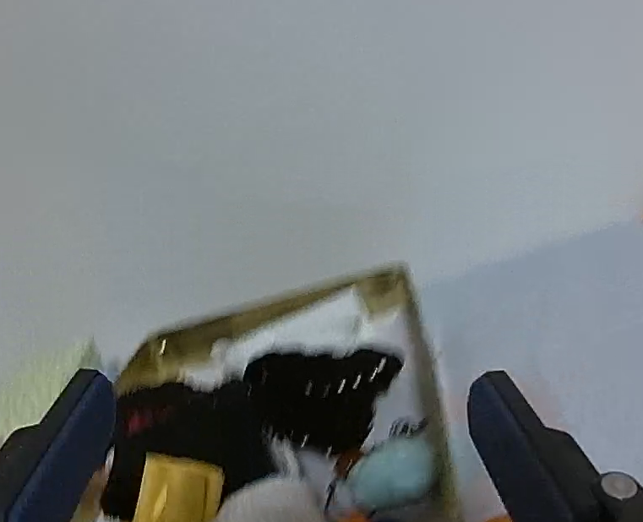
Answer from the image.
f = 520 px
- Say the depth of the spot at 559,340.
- Maybe 0.276 m.
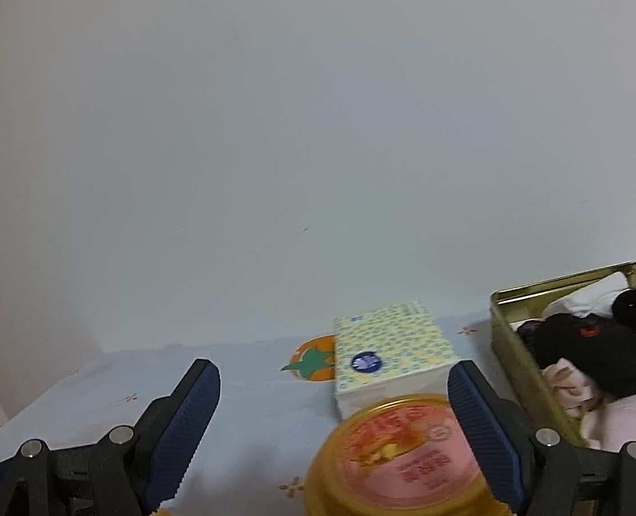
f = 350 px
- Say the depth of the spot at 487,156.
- Maybe 0.330 m.
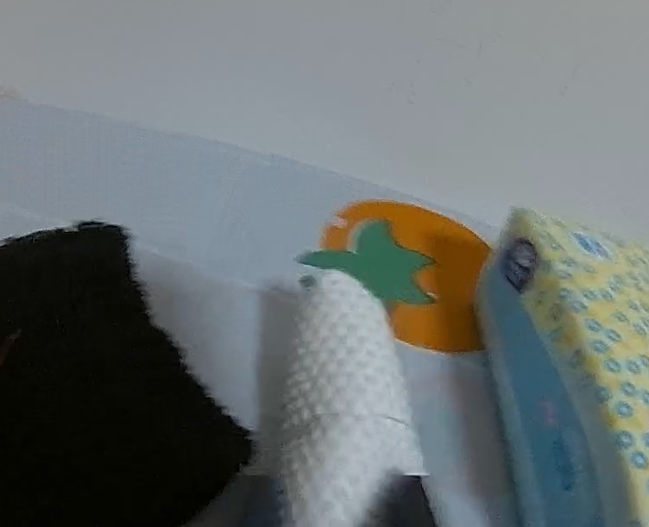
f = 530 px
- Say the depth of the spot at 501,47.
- Maybe 0.208 m.
